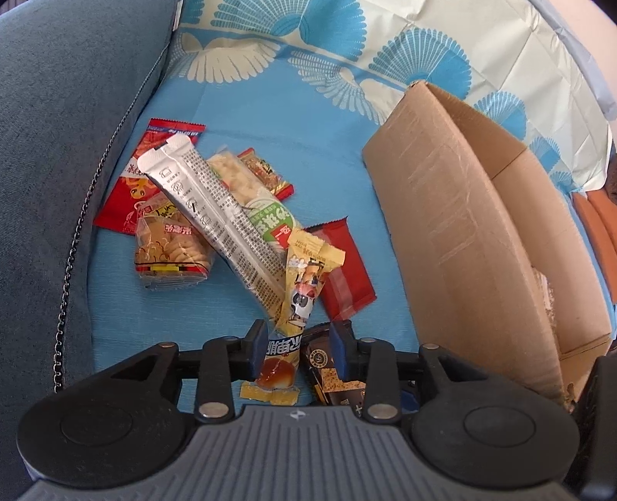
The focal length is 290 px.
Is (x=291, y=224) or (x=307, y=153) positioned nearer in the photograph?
(x=291, y=224)

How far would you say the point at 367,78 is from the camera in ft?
1.49

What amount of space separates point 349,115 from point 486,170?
0.25 metres

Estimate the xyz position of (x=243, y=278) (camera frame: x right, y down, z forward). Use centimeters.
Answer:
(-3.5, 1.2, 17.8)

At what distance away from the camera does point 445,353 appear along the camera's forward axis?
86 millimetres

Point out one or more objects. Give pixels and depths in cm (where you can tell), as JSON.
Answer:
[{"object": "silver stick pack", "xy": [216, 212], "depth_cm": 17.0}, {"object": "blue sofa cover", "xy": [270, 127], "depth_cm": 31.0}, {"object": "dark blue sofa cushion", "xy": [58, 154]}, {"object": "metal chain", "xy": [73, 247]}, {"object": "yellow cartoon packet", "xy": [309, 278], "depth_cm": 17.0}, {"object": "biscuit bag", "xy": [170, 247], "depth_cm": 16.1}]

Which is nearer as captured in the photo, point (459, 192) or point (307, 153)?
point (459, 192)

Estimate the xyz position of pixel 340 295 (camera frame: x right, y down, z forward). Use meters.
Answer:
(0.033, 0.030, 0.227)

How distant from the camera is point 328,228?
23.3 centimetres

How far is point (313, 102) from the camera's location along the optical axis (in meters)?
0.37

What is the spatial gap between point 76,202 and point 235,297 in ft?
0.44

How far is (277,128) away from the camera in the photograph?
0.31 metres

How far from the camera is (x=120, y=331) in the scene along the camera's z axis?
6.55 inches

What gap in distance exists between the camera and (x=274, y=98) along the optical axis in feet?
1.12

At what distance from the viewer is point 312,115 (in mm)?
351

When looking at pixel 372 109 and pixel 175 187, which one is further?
pixel 372 109

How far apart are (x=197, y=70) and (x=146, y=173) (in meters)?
0.28

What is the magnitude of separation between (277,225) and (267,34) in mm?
360
